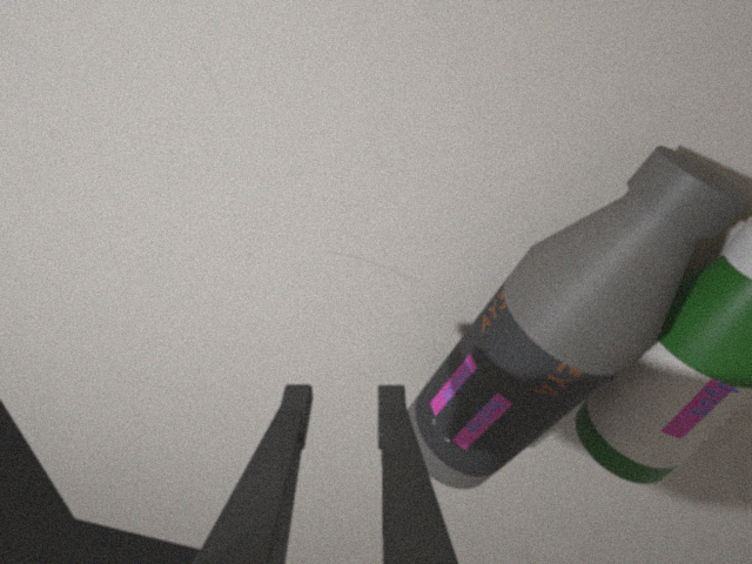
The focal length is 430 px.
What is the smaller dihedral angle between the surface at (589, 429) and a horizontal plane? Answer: approximately 75 deg
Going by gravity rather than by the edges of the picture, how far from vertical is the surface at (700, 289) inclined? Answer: approximately 4 deg
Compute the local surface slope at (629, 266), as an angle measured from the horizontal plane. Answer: approximately 32 deg
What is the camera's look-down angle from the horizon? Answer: approximately 51 deg
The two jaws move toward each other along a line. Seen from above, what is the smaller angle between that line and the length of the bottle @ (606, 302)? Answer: approximately 69 deg
